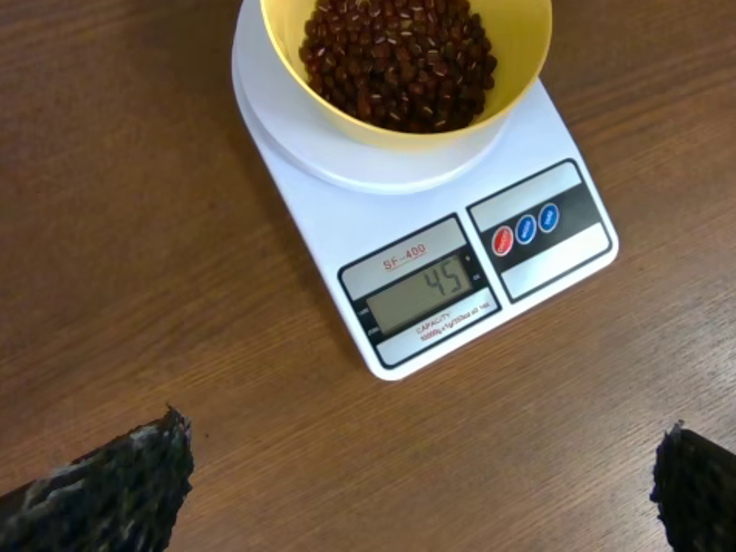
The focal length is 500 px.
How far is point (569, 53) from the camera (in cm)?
30.7
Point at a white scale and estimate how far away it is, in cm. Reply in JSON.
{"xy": [456, 229], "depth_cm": 25.7}
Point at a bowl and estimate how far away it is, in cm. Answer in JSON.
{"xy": [504, 23], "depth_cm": 24.0}
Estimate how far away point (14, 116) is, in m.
0.252
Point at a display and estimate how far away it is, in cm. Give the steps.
Pixel: (439, 283)
Endpoints: (375, 316), (464, 270)
Size in the image = √((464 − 375)² + (316 − 270)²) = 100 px
Real size ≈ 5.1 cm
Distance = focal length × real size / size in the image = 500 × 5.1 / 100 = 25.5 cm
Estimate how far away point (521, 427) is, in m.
0.270
